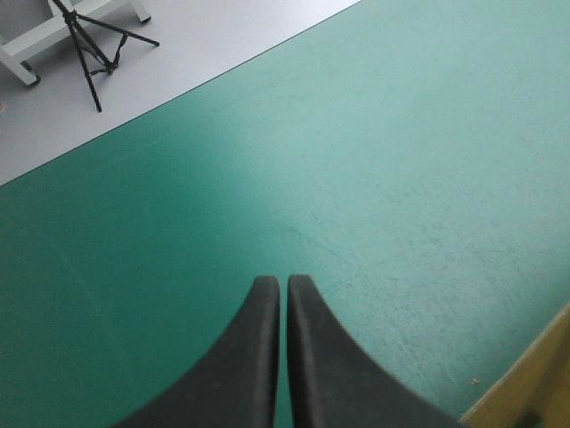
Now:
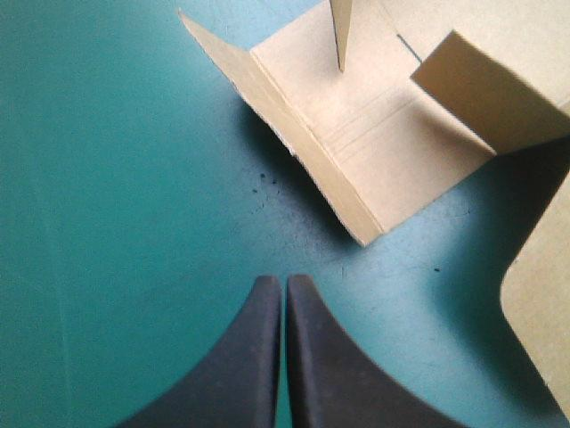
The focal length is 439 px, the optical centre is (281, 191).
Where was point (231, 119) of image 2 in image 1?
hidden
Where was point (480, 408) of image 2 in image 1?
out of view
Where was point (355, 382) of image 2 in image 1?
on the gripper
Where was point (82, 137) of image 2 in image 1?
hidden
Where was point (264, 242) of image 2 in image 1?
out of view
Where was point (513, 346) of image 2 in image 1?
out of view
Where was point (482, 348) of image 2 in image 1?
out of view
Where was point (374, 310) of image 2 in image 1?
out of view
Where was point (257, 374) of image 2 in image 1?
on the gripper
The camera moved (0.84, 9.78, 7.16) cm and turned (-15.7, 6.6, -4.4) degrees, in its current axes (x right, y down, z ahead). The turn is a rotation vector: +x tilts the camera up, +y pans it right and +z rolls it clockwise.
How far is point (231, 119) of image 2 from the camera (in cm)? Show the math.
Same point in image 1: hidden, so can't triangulate
Depth by eye ≈ 34.8 cm
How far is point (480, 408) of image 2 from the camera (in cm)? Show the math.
Same point in image 1: out of view, so can't triangulate
Depth by eye ≈ 28.9 cm
